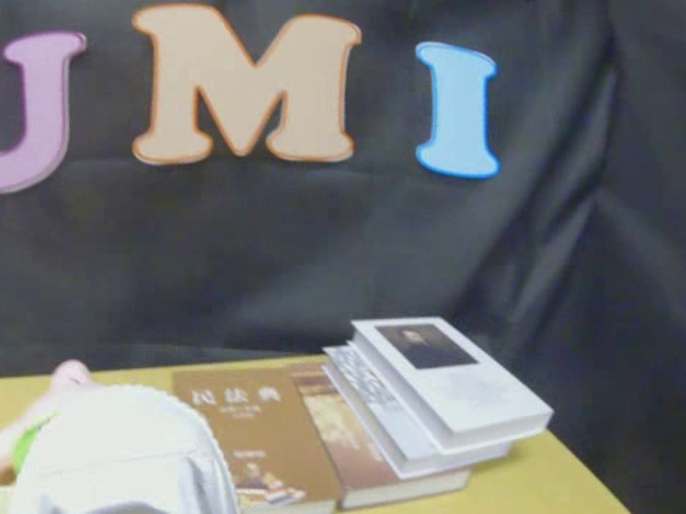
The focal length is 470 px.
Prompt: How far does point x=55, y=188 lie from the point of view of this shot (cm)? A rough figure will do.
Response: Roughly 66 cm.

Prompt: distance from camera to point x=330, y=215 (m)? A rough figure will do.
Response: 0.86 m from the camera.

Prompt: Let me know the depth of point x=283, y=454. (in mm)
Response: Around 466 mm.

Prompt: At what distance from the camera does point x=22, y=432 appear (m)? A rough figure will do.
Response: 0.35 m from the camera.

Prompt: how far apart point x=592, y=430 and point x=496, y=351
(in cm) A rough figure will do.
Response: approx 31 cm

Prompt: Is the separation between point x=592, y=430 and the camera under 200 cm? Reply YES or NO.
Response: YES

